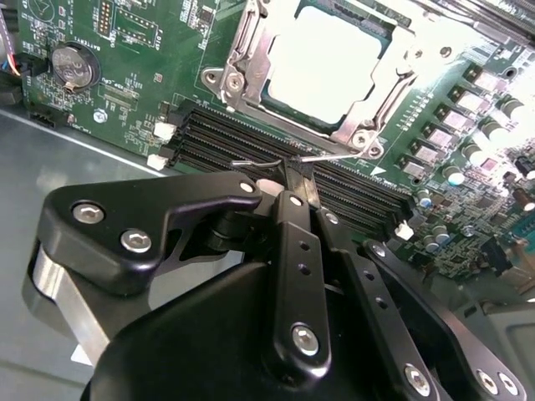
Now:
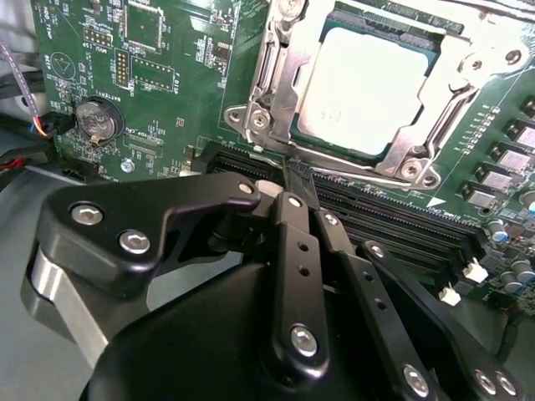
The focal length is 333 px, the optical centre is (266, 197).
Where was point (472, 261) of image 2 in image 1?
[402, 222]
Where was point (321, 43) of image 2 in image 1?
[295, 18]
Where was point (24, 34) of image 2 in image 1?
out of view
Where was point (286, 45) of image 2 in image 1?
[264, 16]
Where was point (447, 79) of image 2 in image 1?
[395, 64]
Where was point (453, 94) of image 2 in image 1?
[399, 78]
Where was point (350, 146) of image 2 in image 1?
[311, 114]
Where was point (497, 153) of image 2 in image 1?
[428, 131]
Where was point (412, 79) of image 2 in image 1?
[367, 60]
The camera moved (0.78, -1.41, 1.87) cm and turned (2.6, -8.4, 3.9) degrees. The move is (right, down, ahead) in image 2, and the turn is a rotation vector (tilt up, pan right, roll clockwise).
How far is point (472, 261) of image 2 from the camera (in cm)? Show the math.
Same point in image 1: (402, 222)
Lens distortion: small
With the camera's turn undone = (402, 222) rotated by (-2.6, 8.4, -3.9) degrees = (466, 228)
Disparity in y = 228 − 261 = -33 px
Pixels from centre = 228 − 197 = 31 px
Depth = (focal length × move down − pixels from centre × move ahead) ÷ disparity = (333 × (-1.41) − 31 × 1.87) ÷ (-33) = (-469.53 − 57.97) ÷ (-33) = -527.5 ÷ (-33) = 16.0 cm
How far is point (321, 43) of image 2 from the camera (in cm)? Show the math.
Same point in image 1: (295, 18)
Lens distortion: small
With the camera's turn undone = (295, 18) rotated by (-2.6, 8.4, -3.9) degrees = (332, 30)
Disparity in y = 30 − 43 = -13 px
Pixels from centre = 30 − 197 = -167 px
Depth = (focal length × move down − pixels from centre × move ahead) ÷ disparity = (333 × (-1.41) − (-167) × 1.87) ÷ (-13) = (-469.53 − (-312.29)) ÷ (-13) = -157.24 ÷ (-13) = 12.1 cm
